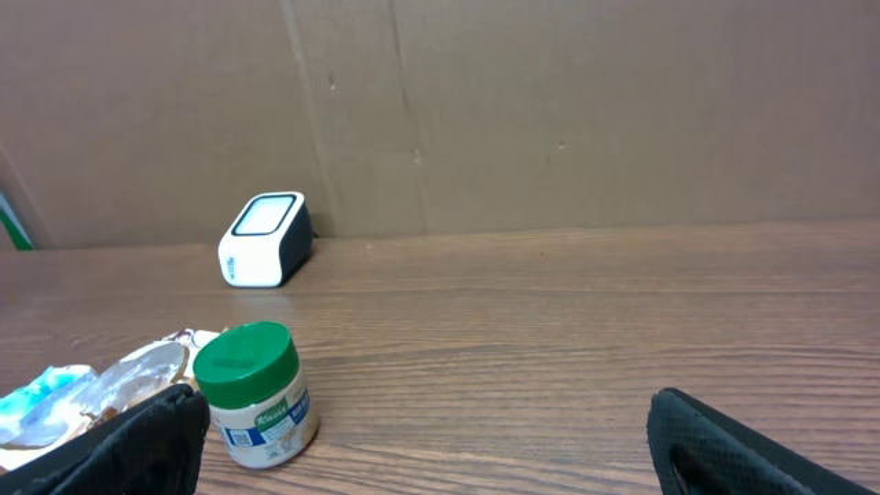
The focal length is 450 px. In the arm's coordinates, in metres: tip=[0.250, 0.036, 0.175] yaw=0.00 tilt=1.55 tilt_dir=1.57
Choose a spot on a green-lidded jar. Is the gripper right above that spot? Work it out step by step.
Green-lidded jar: pixel (245, 366)
Where the gripper would land: below the image
Error right in the image ≈ -0.140 m
Error up in the image ≈ 0.156 m
Image right, in the arm's axes = (cos(yaw), sin(yaw)) = (cos(0.00), sin(0.00)) = (1.000, 0.000)
Image up, in the arm's axes = (-sin(yaw), cos(yaw)) = (0.000, 1.000)
Move = error right × image right + error up × image up = -0.140 × (1.000, 0.000) + 0.156 × (0.000, 1.000) = (-0.140, 0.156) m
Goal = tip + move = (0.250, 0.036) + (-0.140, 0.156) = (0.110, 0.192) m
Length of the move = √((-0.140)² + 0.156²) = 0.210 m
Lined up (within 0.02 m)? 0.210 ≥ 0.02, so no
